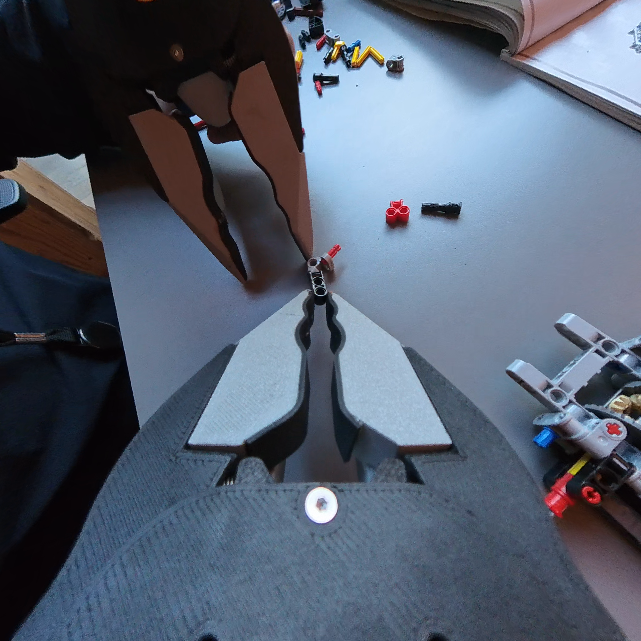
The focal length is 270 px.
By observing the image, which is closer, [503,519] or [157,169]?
[503,519]

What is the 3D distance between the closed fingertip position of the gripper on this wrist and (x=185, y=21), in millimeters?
135

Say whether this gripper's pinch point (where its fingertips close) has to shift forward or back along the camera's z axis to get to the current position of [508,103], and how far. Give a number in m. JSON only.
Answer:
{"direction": "forward", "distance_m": 0.045}

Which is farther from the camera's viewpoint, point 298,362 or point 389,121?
point 389,121

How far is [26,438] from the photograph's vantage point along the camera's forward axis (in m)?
0.171

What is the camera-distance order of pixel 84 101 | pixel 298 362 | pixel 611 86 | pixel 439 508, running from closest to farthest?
1. pixel 439 508
2. pixel 298 362
3. pixel 611 86
4. pixel 84 101

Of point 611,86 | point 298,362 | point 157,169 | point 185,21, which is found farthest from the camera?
point 611,86

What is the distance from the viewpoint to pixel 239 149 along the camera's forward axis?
250mm

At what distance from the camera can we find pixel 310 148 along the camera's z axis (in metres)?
0.229

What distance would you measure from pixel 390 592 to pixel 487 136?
254 millimetres

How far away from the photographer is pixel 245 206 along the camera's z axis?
0.222 metres

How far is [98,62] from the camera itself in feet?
0.409

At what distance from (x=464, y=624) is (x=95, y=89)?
21.9 cm

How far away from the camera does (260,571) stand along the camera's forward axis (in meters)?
0.042

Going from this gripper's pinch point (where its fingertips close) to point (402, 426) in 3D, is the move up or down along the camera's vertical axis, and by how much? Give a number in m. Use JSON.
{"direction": "down", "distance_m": 0.041}

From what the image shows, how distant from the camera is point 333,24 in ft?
0.946

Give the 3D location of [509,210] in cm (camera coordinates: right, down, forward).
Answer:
(11.8, -6.8, 16.8)

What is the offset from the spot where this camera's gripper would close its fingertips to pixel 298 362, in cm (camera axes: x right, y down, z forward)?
(-0.7, 2.8, -6.4)

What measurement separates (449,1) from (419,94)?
0.088 metres

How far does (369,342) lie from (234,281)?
0.439ft

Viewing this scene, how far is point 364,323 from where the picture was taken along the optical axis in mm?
108

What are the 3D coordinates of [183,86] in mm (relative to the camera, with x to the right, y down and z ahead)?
(-73, -125, 144)

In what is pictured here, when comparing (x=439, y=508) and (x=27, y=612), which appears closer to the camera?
(x=439, y=508)

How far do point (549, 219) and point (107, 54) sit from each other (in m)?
0.243

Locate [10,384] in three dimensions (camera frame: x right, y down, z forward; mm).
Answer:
(-201, 41, 174)

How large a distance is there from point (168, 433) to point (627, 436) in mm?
161

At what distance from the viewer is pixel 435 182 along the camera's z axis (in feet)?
0.617
